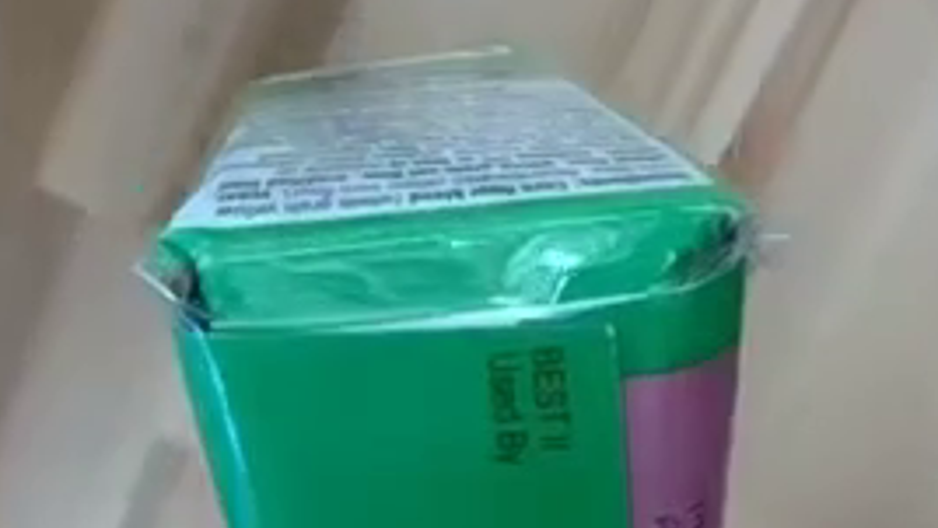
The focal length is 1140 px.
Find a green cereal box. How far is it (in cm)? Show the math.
Position in the image: (453, 445)
Edge pixels: (229, 526), (719, 526)
Span in the image = 719 - 229 = 490 px
True span ≈ 3.3 cm
Depth = focal length × true span / span in the image = 1140 × 3.3 / 490 = 7.7 cm
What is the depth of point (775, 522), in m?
0.28
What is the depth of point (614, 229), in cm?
6.9
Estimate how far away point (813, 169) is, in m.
0.26
